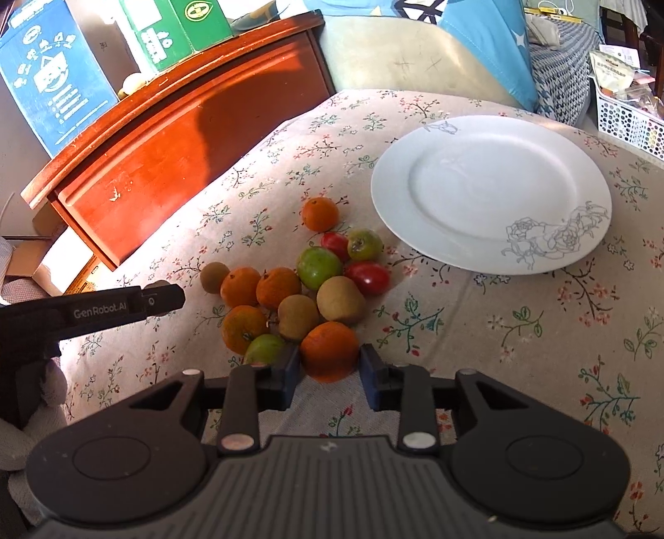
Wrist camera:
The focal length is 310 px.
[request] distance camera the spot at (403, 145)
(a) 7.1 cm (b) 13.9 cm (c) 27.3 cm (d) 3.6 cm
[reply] c
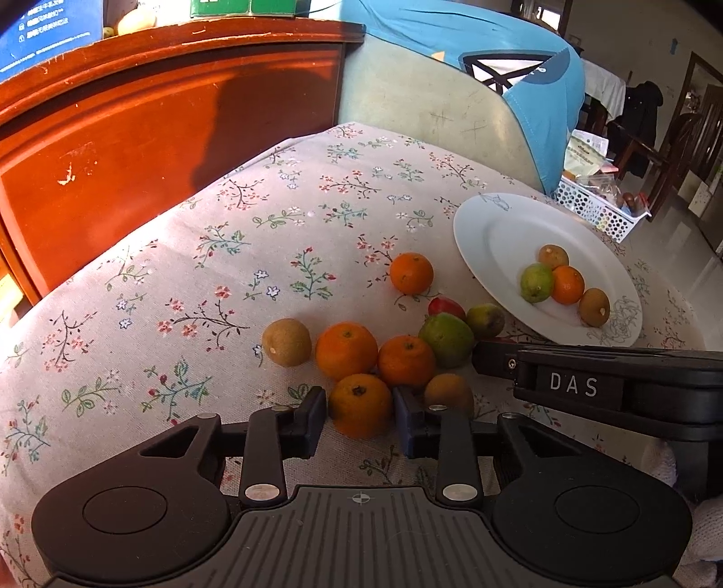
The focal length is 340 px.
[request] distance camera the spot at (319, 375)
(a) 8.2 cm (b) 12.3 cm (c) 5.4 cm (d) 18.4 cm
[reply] d
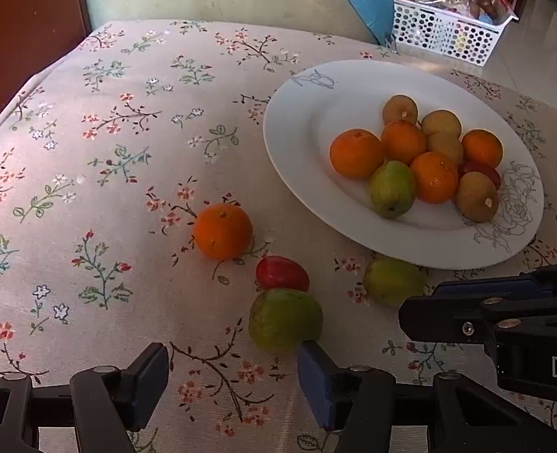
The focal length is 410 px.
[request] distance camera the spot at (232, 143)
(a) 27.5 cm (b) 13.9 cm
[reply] a
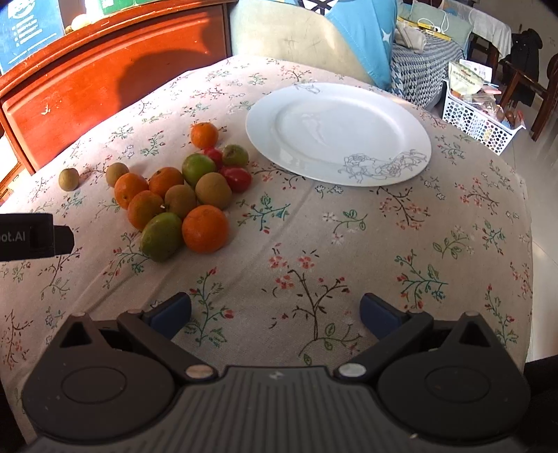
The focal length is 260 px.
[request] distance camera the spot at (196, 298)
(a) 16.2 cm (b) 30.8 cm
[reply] a
